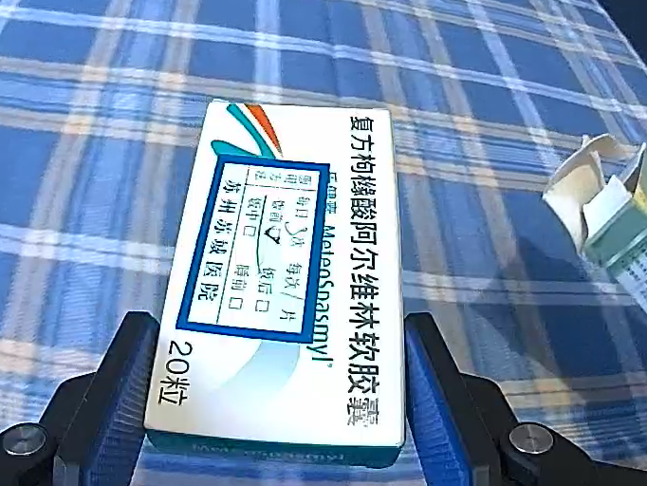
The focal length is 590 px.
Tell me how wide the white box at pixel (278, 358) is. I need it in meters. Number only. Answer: 0.047
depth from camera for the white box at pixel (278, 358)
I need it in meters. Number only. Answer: 0.106
